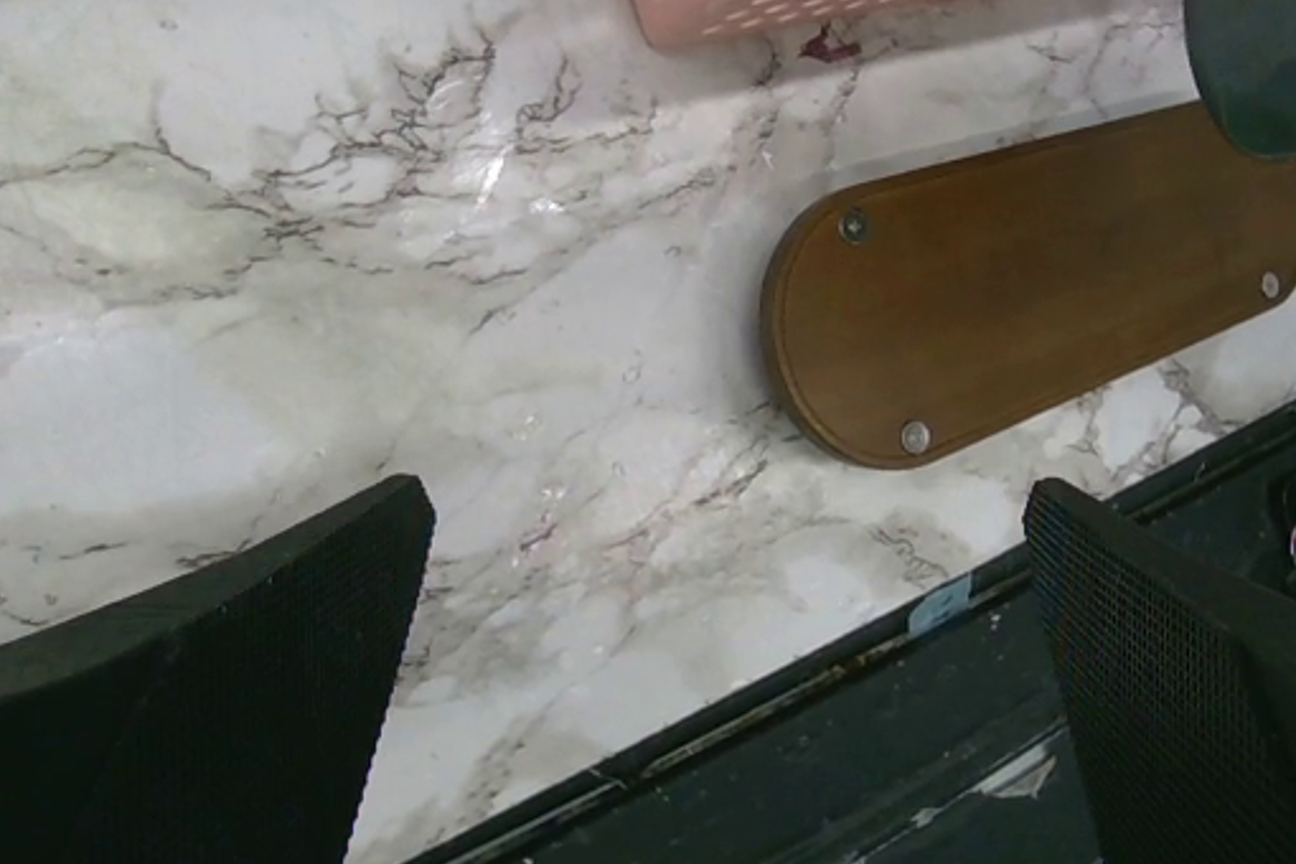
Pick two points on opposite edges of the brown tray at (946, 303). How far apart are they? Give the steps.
True span ≈ 10.0 cm
Opposite edges: (986, 156), (1086, 390)
Span in the image = √((1086 − 986)² + (390 − 156)²) = 254 px
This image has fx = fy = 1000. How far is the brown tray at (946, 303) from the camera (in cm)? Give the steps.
Distance = focal length × true span / span in the image = 1000 × 10.0 / 254 = 39.4 cm
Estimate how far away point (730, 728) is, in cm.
34.2
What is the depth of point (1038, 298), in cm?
38.2
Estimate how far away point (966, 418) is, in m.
0.362
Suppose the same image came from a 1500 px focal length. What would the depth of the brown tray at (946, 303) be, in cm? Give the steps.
Distance = focal length × true span / span in the image = 1500 × 10.0 / 254 = 59.1 cm
